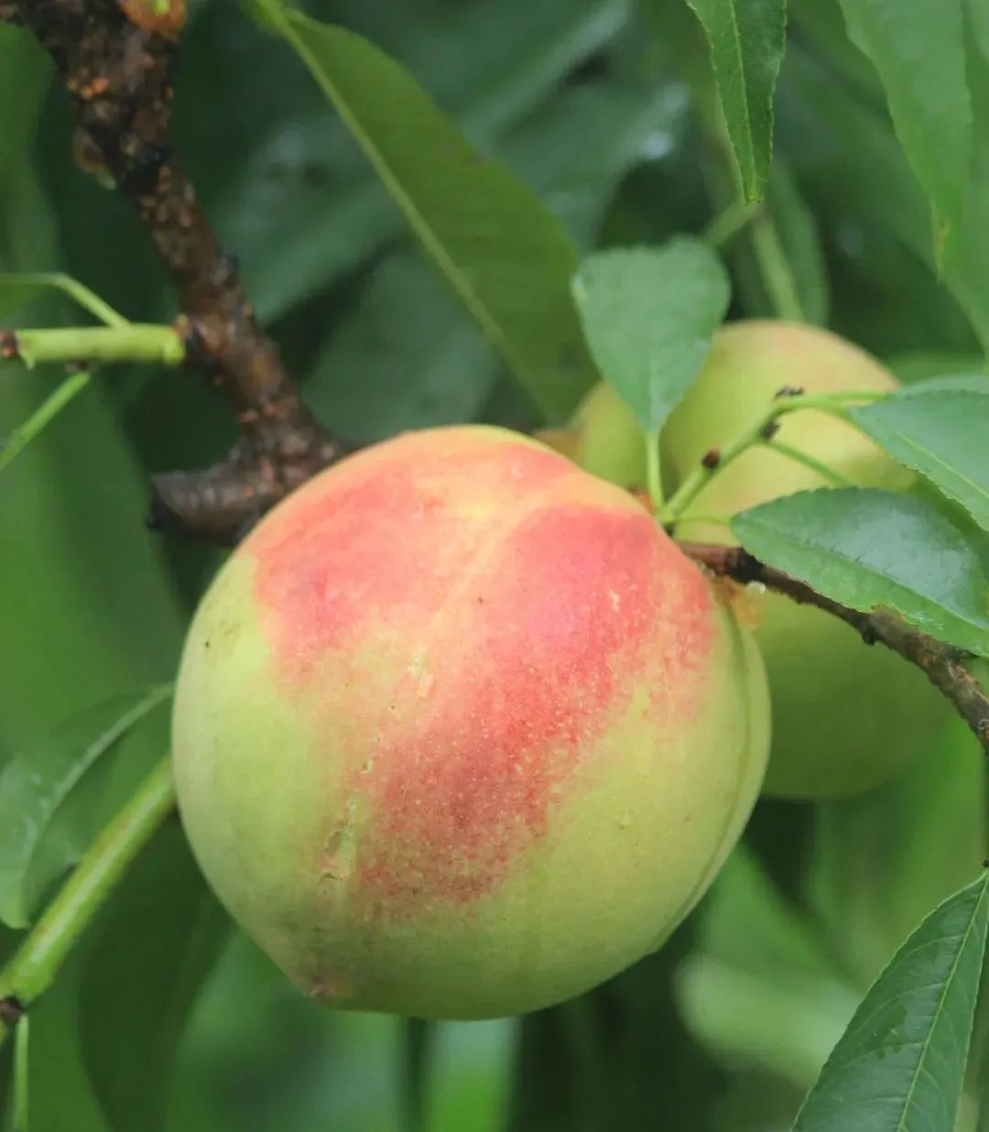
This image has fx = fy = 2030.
As for the leaf seen at (461,212) and pixel (927,9), the farther away is the leaf seen at (461,212).
The photo places the green stem seen at (761,436) at a depth of 222 millimetres.
Measured in 3D, the distance from the green stem seen at (761,436) to the leaf seen at (461,212) is 58 millimetres.
distance from pixel (451,538) to the unripe peach seen at (464,730) is roughly 20 millimetres
A straight line from pixel (927,9) to pixel (93,473) would be 144 millimetres long.
Along the camera's viewing axis, the unripe peach seen at (464,730) is 195 millimetres out.
The camera depth at pixel (93,473) is 297 millimetres.
